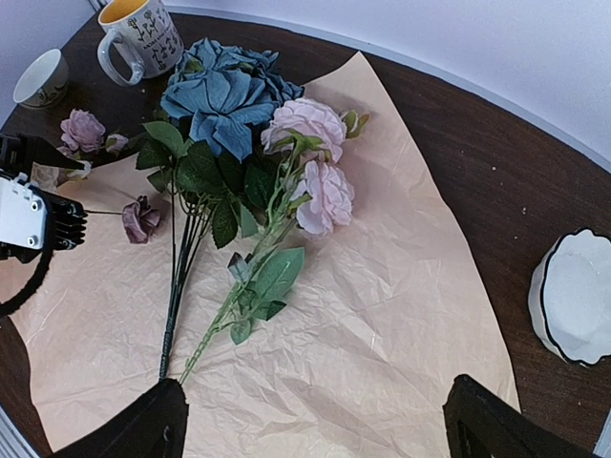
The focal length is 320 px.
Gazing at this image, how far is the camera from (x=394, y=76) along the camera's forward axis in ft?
1.220

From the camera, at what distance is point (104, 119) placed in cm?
39.2

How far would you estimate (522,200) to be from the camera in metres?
0.311

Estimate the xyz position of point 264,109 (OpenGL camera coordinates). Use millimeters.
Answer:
(-41, 105, -274)

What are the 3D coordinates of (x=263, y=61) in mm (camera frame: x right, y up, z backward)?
(-49, 172, -304)

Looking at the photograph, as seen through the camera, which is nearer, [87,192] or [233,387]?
[233,387]

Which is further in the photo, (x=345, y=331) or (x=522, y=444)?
(x=345, y=331)

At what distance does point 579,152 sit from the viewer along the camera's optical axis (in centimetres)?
32.5

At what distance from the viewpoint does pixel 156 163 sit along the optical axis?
0.831ft

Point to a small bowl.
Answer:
(43, 77)

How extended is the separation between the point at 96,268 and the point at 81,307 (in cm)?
5.2

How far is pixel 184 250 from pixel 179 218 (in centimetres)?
5.3

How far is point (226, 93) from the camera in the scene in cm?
26.2

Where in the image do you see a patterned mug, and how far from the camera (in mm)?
[141,32], 323 mm

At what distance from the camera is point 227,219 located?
0.278 m

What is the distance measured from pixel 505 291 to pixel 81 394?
0.479 metres

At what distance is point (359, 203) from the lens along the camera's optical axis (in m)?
0.320

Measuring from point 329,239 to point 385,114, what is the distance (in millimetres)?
148

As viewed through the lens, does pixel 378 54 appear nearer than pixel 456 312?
No
